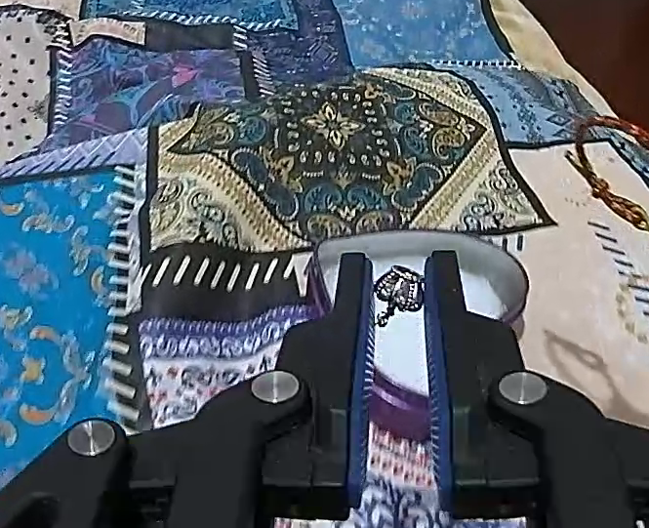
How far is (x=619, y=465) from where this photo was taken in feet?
0.220

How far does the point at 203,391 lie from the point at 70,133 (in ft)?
0.848

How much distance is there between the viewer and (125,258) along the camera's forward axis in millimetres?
294

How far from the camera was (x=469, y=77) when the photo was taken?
43.3 centimetres

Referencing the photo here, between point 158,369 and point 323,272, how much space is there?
85mm

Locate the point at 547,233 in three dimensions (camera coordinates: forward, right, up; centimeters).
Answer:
(33.7, 13.1, 1.5)

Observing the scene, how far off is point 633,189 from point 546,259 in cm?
10.7

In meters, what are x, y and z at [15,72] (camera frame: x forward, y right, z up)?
(0.524, -0.317, 0.171)

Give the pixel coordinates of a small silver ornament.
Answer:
(397, 294)

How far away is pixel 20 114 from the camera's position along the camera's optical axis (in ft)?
1.668

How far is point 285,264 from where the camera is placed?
307 millimetres

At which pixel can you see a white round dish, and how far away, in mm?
[491,283], 277 mm

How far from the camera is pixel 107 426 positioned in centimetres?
7.9

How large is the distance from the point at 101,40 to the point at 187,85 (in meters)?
0.188

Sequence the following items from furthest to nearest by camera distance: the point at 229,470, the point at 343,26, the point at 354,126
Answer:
the point at 343,26 > the point at 354,126 > the point at 229,470

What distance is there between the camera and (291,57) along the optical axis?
1.978 ft

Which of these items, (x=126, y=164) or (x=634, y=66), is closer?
(x=126, y=164)

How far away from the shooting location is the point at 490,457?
0.075m

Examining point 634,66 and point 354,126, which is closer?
point 354,126
